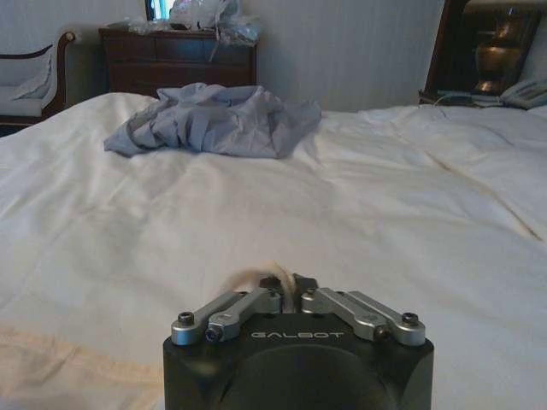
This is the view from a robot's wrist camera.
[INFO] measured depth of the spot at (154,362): 10.8 inches
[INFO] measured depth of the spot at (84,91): 104.7 inches
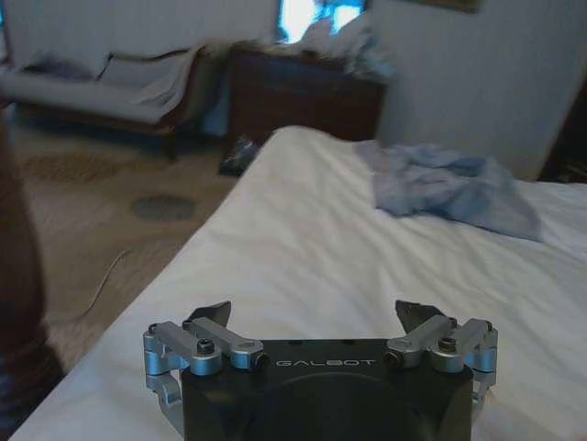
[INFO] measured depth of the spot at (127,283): 55.2 inches
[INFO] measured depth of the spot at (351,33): 100.2 inches
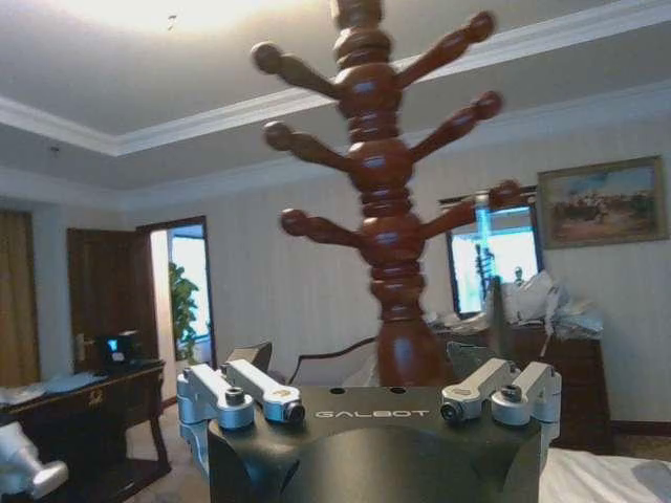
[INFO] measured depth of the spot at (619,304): 119.1 inches
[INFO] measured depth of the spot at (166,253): 189.9 inches
